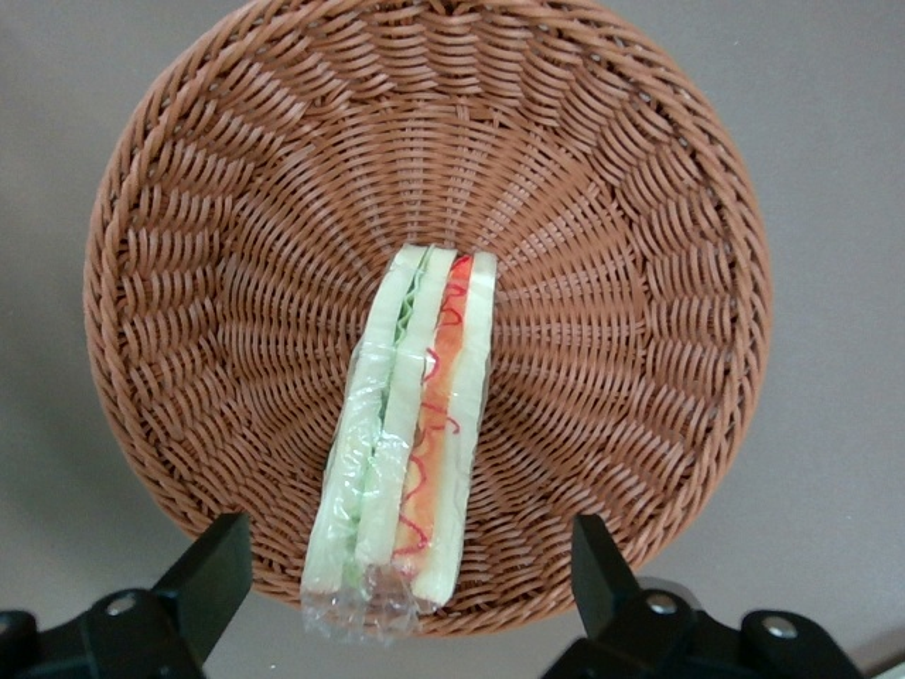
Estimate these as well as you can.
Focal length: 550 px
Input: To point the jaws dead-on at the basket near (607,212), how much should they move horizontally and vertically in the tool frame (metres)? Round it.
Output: About 0.08 meters to the right and 0.10 meters up.
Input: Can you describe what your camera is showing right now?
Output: A round brown woven basket sits on a grey surface with a plastic-wrapped sandwich lying in it, and two black gripper fingers reach in from the bottom corners.
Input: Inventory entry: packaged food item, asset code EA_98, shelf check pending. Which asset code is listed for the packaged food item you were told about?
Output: The listed asset code is EA_98.
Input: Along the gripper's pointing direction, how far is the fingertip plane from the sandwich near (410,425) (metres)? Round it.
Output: Estimated 0.04 meters.
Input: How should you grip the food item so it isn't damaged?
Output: Gently, across its narrow sides, without squeezing.
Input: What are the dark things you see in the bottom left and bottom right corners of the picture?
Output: They are the black fingers of my gripper.
